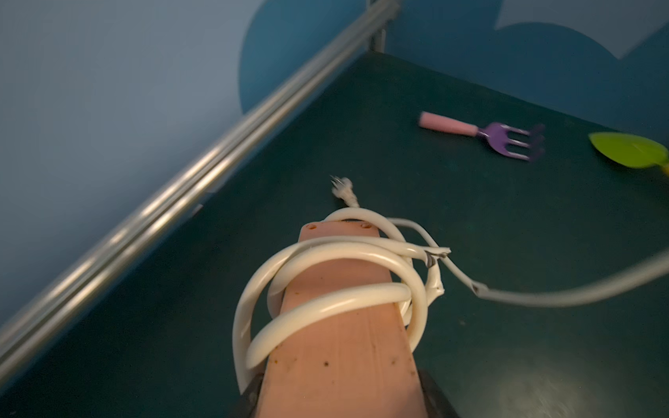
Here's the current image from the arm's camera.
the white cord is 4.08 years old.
**Is it the spot located at [340, 359] or the spot at pixel [212, 55] that's closer to the camera?**
The spot located at [340, 359] is closer to the camera.

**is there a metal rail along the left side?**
yes, there is

**How far does the camera sit from the spot at pixel [487, 124]? (in cm)**
About 48.8 cm from the camera.

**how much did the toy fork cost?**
can't tell from the photo

**Which object has the greater depth, the spot at pixel [349, 304] or the spot at pixel [633, 327]?**
I think the spot at pixel [633, 327].

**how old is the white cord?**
the white cord is 4.08 years old.

**How far from the camera would you say the spot at pixel [579, 373] is? (in cm)**
Looks like 29.3 cm.

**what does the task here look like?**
it looks like a white cord is being wrapped around a flat pinkish-tan board.

